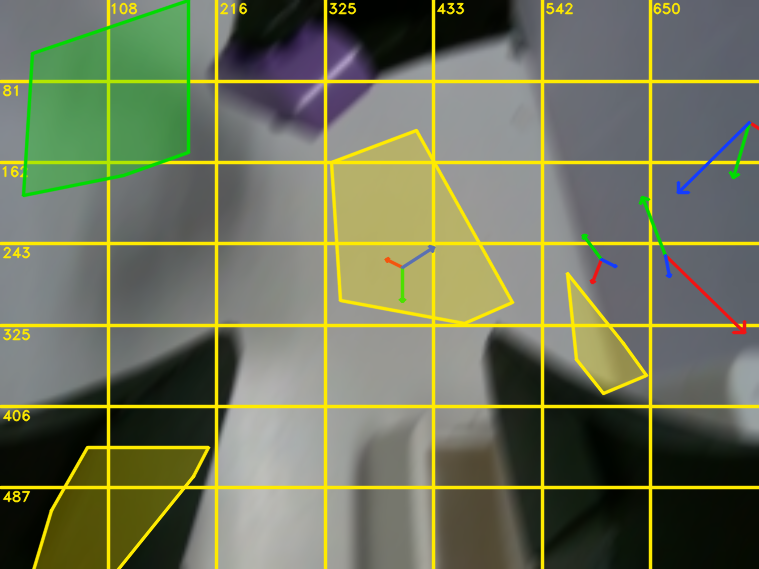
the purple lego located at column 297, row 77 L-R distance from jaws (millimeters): left by 22
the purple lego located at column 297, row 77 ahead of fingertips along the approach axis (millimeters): 74
